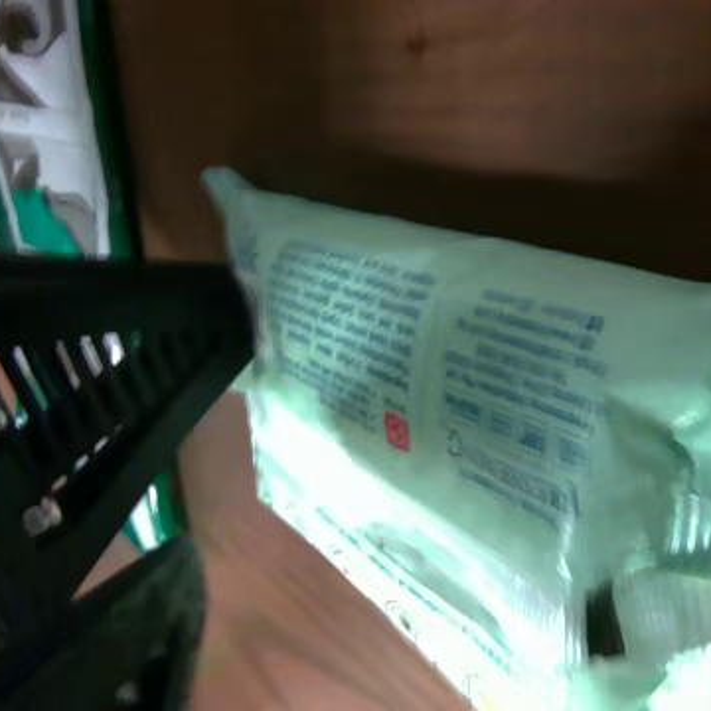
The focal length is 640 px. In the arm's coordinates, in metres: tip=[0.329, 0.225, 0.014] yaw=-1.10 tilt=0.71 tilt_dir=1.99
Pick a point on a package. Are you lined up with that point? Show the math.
Package: pixel (528, 405)
Spot straight below the gripper: (473, 560)
Offset right in the picture ≈ 0.008 m
Offset up in the picture ≈ 0.029 m
Picture right, in the arm's axes = (cos(yaw), sin(yaw)) = (cos(-1.10), sin(-1.10)) = (0.454, -0.891)
Picture up, in the arm's axes = (-sin(yaw), cos(yaw)) = (0.891, 0.454)
Move = offset right × picture right + offset up × picture up = 0.008 × (0.454, -0.891) + 0.029 × (0.891, 0.454) = (0.029, 0.006) m
Target = tip + move = (0.329, 0.225) + (0.029, 0.006) = (0.358, 0.231) m
Length of the move = √(0.029² + 0.006²) = 0.030 m
Lined up (within 0.02 m)? 0.030 ≥ 0.02, so no
